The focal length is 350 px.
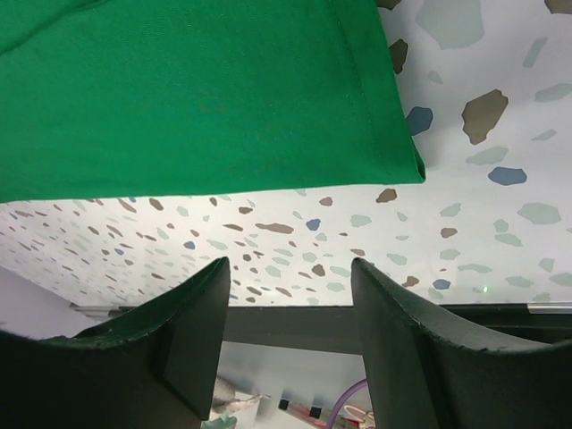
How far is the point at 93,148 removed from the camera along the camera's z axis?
248 mm

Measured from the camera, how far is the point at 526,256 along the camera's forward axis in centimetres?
20.2

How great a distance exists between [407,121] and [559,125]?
0.057 metres

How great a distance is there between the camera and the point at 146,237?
14.04 inches

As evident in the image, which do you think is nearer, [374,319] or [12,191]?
[374,319]

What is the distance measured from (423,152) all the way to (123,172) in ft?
0.690

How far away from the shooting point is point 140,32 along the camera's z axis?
0.521 feet

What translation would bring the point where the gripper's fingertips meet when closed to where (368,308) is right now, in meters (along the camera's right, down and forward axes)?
(0.026, 0.011, -0.037)

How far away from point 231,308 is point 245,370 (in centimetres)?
38.4

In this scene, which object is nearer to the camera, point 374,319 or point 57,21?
point 374,319

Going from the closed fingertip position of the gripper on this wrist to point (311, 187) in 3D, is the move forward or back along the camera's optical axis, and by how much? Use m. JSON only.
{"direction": "forward", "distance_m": 0.058}

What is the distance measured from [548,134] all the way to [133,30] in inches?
7.29

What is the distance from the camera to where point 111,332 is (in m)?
0.069

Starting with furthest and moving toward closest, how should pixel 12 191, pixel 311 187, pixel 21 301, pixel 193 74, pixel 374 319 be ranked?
pixel 21 301, pixel 12 191, pixel 311 187, pixel 193 74, pixel 374 319

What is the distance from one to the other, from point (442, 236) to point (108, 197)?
26.8cm

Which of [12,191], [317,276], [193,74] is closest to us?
[193,74]

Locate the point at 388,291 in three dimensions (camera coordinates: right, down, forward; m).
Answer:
(0.027, 0.021, 0.101)

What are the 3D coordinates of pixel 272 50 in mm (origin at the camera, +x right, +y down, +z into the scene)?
(-9, -71, 146)

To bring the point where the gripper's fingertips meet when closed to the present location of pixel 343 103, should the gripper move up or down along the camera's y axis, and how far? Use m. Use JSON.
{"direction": "up", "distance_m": 0.070}

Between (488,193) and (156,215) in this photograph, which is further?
(156,215)

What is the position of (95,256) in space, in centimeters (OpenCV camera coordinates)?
(-26.3, 4.8, 46.3)

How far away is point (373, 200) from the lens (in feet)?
0.675

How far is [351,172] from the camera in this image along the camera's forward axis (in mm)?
186

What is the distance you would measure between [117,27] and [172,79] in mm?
31

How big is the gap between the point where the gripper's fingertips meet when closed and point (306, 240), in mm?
116

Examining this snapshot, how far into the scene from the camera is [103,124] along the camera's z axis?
0.223m

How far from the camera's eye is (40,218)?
41.1 cm
